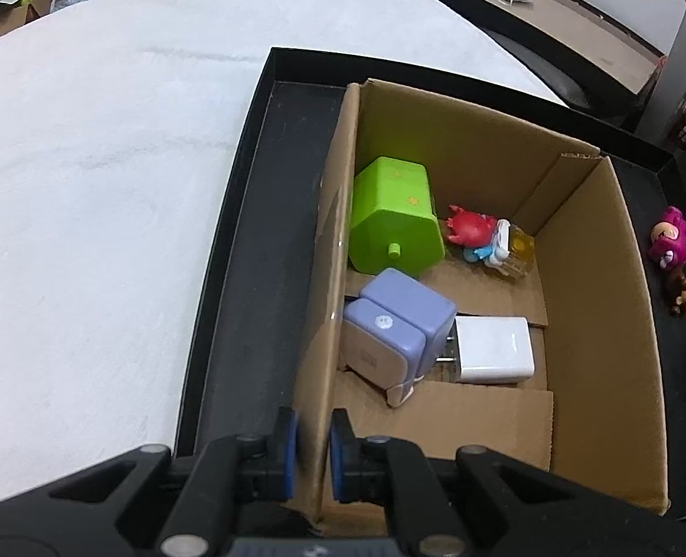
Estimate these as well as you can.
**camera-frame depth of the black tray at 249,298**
Roughly 0.240 metres from the viewpoint.

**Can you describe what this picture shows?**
A dark gripper is at the edge of an open cardboard box that holds a few small toys and a plug, with the box sitting in a black tray.

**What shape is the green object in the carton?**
It is a chunky block with flat faces and angled edges.

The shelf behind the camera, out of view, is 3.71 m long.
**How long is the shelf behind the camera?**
The shelf behind the camera is 3.71 m long.

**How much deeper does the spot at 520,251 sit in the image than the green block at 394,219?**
It's 0.032 metres deeper.

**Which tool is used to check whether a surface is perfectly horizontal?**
A spirit level

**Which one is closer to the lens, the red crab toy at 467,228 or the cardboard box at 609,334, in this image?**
the cardboard box

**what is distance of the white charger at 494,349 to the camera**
0.221 metres, roughly.

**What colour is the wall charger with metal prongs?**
White

